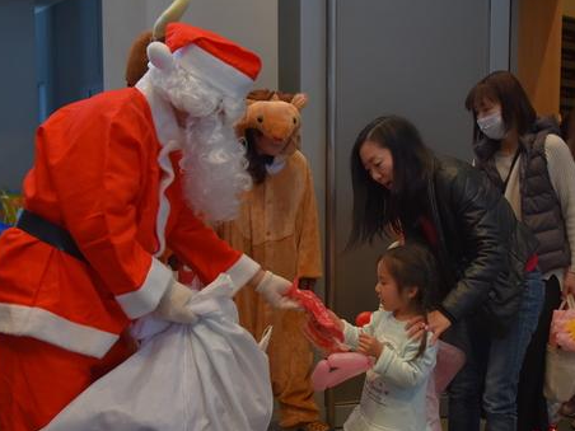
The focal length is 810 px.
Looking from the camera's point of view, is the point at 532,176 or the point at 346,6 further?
the point at 346,6

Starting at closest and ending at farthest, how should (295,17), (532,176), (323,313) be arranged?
(323,313), (532,176), (295,17)

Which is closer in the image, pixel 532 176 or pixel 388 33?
pixel 532 176

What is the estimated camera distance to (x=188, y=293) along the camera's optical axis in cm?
189

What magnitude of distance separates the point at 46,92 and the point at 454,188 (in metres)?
6.98

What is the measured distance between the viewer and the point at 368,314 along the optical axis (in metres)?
2.51

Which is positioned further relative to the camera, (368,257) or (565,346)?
(368,257)

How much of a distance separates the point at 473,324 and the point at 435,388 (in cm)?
23

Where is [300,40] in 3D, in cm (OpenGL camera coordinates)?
(6, 72, -336)

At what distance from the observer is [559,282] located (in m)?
2.94

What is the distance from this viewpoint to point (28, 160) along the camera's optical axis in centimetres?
757

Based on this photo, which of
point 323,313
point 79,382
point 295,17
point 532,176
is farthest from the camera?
point 295,17

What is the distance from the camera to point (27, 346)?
5.84 ft

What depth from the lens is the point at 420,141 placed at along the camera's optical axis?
2.33 metres

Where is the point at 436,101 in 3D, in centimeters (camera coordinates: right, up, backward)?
(66, 50, -355)

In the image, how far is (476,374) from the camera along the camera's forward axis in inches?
106

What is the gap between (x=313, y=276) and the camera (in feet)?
10.6

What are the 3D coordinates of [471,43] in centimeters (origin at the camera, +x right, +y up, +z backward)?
(82, 76, -359)

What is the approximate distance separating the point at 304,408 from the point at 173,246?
1372mm

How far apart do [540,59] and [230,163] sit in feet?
7.40

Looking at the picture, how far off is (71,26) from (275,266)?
17.8 feet

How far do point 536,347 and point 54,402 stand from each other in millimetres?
1838

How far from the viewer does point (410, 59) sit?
3.50 metres
